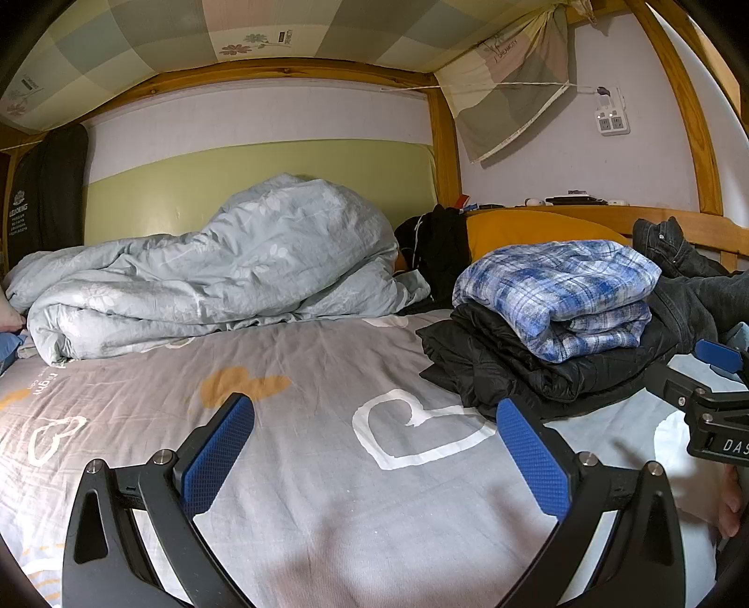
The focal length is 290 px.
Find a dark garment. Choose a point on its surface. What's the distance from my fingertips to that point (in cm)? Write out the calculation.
Where the fingertips would meet: at (372, 387), depth ≈ 13.1 cm
Dark garment: at (433, 241), depth ≈ 83.1 cm
Ahead = object depth - fingertip depth = 83.1 - 13.1 = 70.0 cm
Right of the fingertips ≈ 18.1 cm
Down from the fingertips ≈ -24.7 cm
Total distance = √(ahead² + right² + down²) = √(70.0² + 18.1² + (-24.7)²) = 76.4 cm
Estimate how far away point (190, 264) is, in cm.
56.6
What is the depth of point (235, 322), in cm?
57.5
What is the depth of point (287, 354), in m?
0.448
